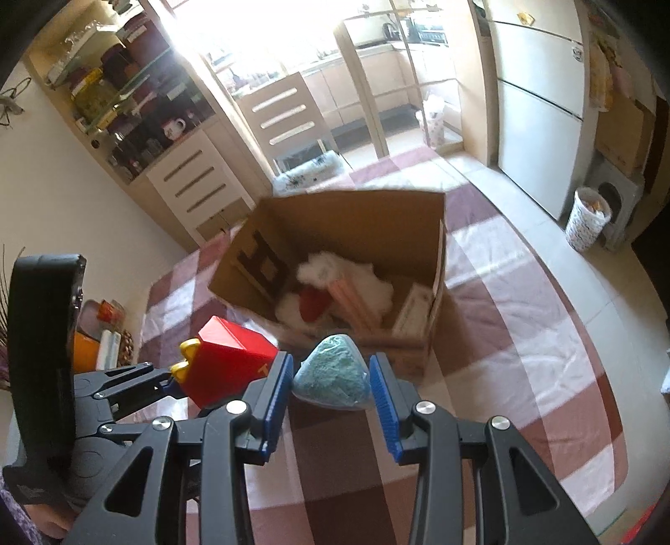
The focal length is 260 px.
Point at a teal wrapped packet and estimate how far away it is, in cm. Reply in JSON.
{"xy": [333, 374], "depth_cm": 11.2}
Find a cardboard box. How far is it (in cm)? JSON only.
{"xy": [344, 210], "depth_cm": 28.4}
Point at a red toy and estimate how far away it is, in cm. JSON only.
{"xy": [226, 361], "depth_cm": 13.1}
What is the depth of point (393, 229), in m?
0.281
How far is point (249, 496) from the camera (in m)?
0.274
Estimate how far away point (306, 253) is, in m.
0.391
